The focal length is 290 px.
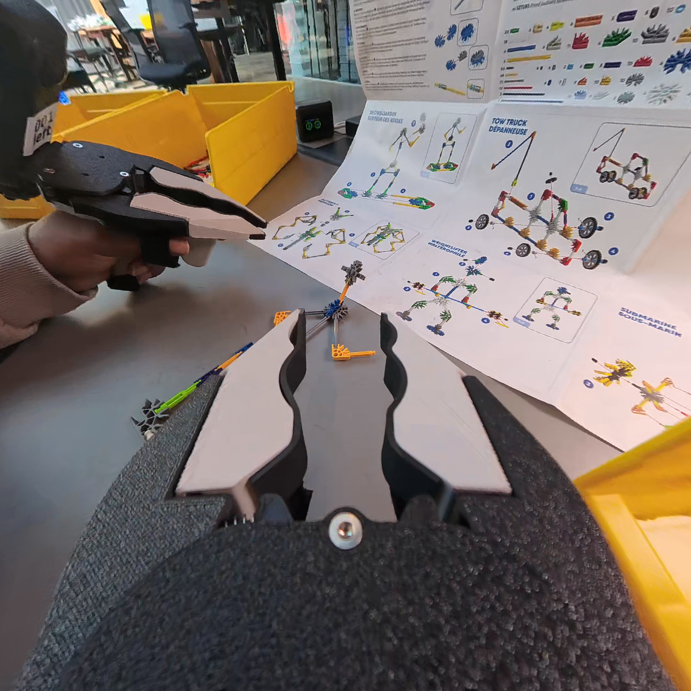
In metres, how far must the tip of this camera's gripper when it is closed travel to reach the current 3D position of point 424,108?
0.350

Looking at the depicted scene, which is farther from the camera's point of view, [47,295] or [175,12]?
[175,12]

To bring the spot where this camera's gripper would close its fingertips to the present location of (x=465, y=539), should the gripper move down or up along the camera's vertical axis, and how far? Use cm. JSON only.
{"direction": "down", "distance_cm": 4.8}

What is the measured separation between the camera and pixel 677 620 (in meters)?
0.093

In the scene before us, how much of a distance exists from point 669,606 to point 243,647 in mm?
140

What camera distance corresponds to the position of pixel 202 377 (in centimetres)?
23.1

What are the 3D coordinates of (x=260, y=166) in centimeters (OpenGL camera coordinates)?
(-13.0, 27.2, -44.2)

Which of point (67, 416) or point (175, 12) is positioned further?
point (175, 12)

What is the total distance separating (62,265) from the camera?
0.243 meters

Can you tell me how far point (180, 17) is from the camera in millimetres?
2468

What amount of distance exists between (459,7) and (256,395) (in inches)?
15.85

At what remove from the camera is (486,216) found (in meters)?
0.327

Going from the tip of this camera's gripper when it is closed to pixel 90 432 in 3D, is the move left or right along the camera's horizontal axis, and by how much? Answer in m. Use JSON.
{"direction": "left", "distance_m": 0.185}

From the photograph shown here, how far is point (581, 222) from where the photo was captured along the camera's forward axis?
275 millimetres

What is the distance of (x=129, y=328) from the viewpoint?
0.915 ft

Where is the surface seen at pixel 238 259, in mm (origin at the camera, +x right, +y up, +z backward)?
(-126, 101, -341)

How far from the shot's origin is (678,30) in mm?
197

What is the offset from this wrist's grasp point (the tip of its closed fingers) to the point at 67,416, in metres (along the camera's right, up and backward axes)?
(-0.211, -0.069, -0.067)

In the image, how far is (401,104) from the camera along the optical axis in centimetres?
37.1

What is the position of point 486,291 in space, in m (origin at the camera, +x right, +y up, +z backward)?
(0.134, 0.051, -0.275)

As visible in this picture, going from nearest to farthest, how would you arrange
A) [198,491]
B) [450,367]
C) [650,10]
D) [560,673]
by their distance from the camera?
[560,673] → [198,491] → [450,367] → [650,10]

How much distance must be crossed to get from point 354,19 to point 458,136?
190mm

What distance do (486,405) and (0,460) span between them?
0.310 meters

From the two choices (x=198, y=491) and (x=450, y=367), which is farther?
(x=450, y=367)

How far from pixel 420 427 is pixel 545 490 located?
1.14 inches

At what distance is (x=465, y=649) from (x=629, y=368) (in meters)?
0.258

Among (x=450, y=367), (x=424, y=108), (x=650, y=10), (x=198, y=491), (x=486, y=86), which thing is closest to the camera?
(x=198, y=491)
